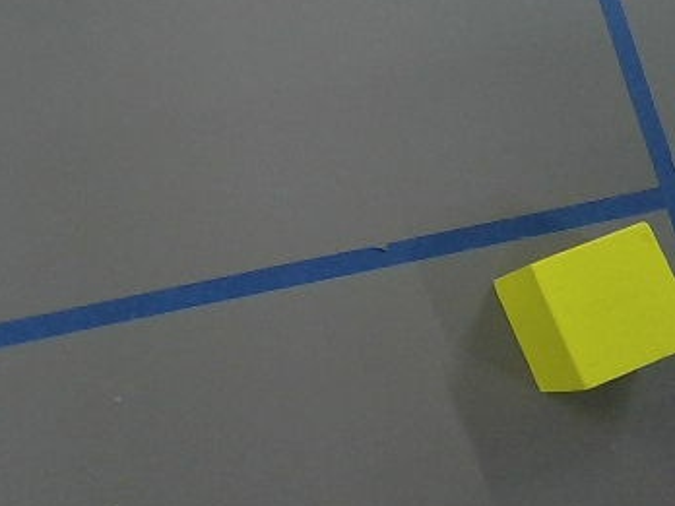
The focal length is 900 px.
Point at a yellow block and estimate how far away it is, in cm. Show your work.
Pixel: (598, 311)
Edges: (520, 344), (673, 278)
Size in the image = sqrt((673 - 520)^2 + (344 - 278)^2) = 167 px
Real size ≈ 6.6 cm
Distance from the camera = focal length * real size / size in the image = 900 * 6.6 / 167 = 35.6 cm
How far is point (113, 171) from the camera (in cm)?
39.4
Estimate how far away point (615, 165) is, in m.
0.407
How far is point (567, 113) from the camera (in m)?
0.412
